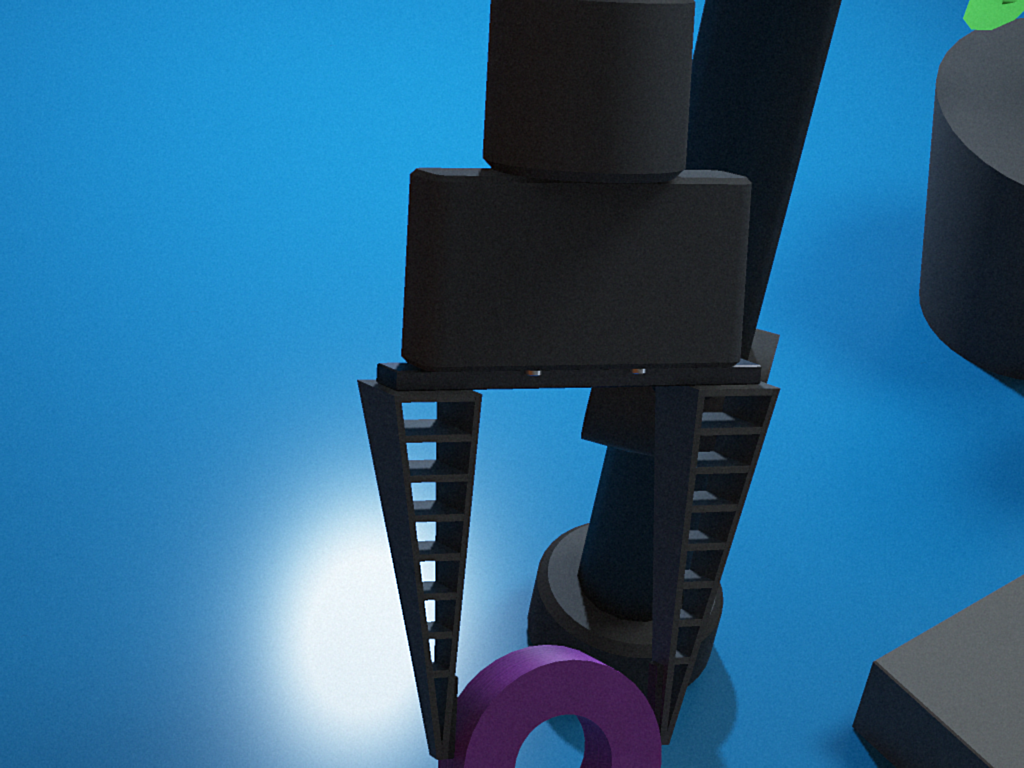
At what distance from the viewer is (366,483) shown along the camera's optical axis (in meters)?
1.567

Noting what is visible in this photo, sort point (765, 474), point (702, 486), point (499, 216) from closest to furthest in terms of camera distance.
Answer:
point (499, 216) < point (702, 486) < point (765, 474)

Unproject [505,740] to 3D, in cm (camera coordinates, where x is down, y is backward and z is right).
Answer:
(10.5, -104.9, -0.2)

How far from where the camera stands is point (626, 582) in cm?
146.7

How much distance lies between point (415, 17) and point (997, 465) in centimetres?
39.7

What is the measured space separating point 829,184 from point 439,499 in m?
0.757

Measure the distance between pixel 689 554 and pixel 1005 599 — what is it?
146mm

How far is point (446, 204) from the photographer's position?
101.1 cm

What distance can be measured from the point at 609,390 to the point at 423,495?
7.64 inches

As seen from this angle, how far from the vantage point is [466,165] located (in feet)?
5.703

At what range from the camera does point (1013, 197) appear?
159.6 centimetres

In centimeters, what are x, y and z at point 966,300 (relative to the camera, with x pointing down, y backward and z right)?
(-3.9, -166.2, 21.2)

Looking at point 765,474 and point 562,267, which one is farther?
point 765,474

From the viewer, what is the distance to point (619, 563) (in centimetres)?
146.2

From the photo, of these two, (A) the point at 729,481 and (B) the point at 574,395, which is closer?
(A) the point at 729,481

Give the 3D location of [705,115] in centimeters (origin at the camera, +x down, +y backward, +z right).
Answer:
(-9.6, -127.0, 6.9)

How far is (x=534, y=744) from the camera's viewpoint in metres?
1.470

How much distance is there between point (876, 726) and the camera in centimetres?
149.0

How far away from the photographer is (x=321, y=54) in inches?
70.28

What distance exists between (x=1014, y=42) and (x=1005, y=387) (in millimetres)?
162

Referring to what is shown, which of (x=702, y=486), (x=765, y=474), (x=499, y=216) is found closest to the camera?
(x=499, y=216)

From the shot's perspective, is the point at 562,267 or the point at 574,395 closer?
the point at 562,267

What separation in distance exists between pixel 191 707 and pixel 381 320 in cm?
25.9
